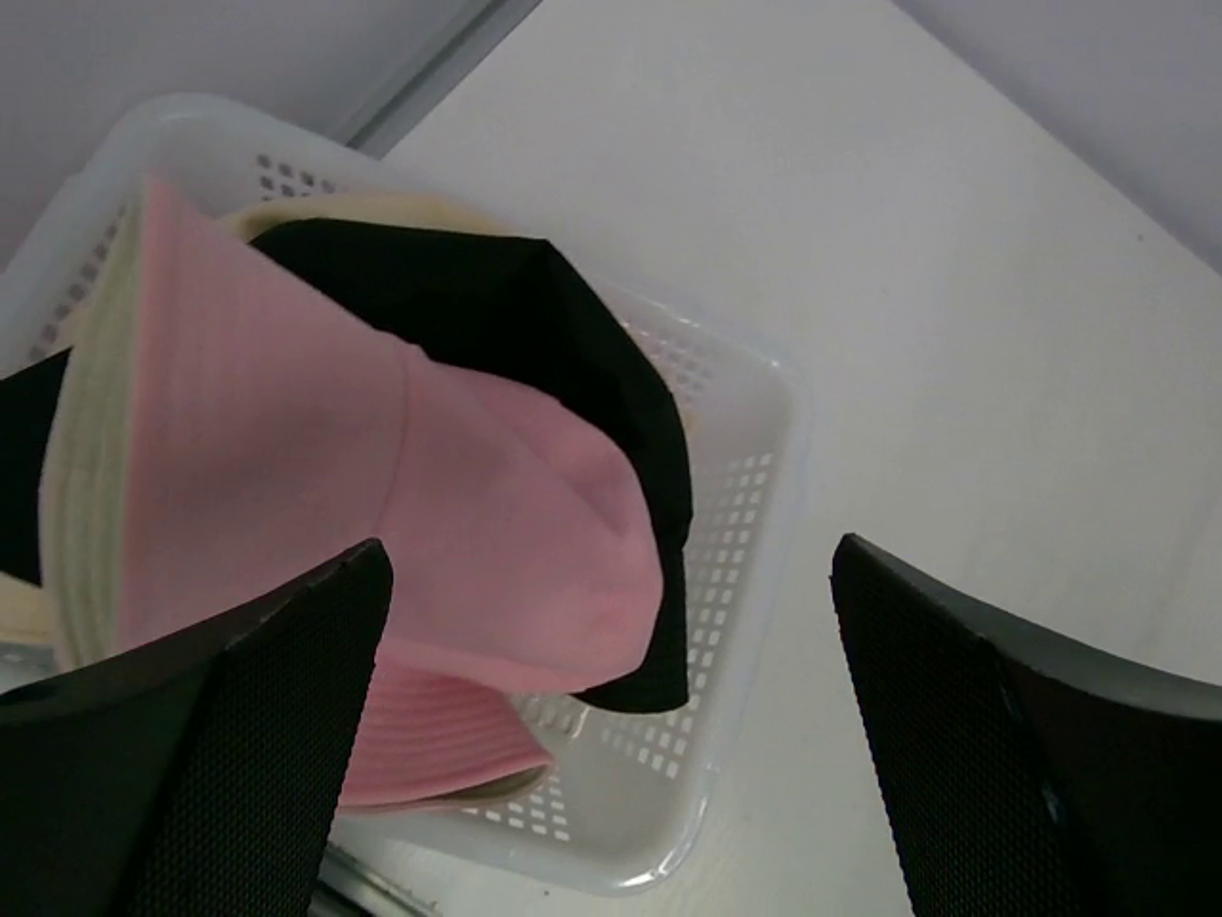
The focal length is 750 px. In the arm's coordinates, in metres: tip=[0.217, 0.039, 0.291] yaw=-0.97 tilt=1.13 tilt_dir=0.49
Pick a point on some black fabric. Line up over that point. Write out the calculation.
Black fabric: pixel (499, 306)
Where the gripper would land: (531, 593)
Error right in the image ≈ -0.014 m
Error up in the image ≈ 0.099 m
Image right, in the arm's axes = (cos(yaw), sin(yaw)) = (cos(-0.97), sin(-0.97)) = (0.565, -0.825)
Image up, in the arm's axes = (-sin(yaw), cos(yaw)) = (0.825, 0.565)
Move = error right · image right + error up · image up = -0.014 · (0.565, -0.825) + 0.099 · (0.825, 0.565) = (0.074, 0.067) m
Goal = tip + move = (0.217, 0.039) + (0.074, 0.067) = (0.291, 0.106) m
Length of the move = √(0.074² + 0.067²) = 0.100 m
Lined up before the move (within 0.02 m)? 0.100 ≥ 0.02, so no
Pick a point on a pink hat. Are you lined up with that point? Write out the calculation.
Pink hat: pixel (294, 434)
Where the gripper would land: (531, 593)
Error right in the image ≈ -0.071 m
Error up in the image ≈ 0.039 m
Image right, in the arm's axes = (cos(yaw), sin(yaw)) = (cos(-0.97), sin(-0.97)) = (0.565, -0.825)
Image up, in the arm's axes = (-sin(yaw), cos(yaw)) = (0.825, 0.565)
Move = error right · image right + error up · image up = -0.071 · (0.565, -0.825) + 0.039 · (0.825, 0.565) = (-0.008, 0.081) m
Goal = tip + move = (0.217, 0.039) + (-0.008, 0.081) = (0.209, 0.120) m
Length of the move = √((-0.008)² + 0.081²) = 0.081 m
Lined up (within 0.02 m)? 0.081 ≥ 0.02, so no
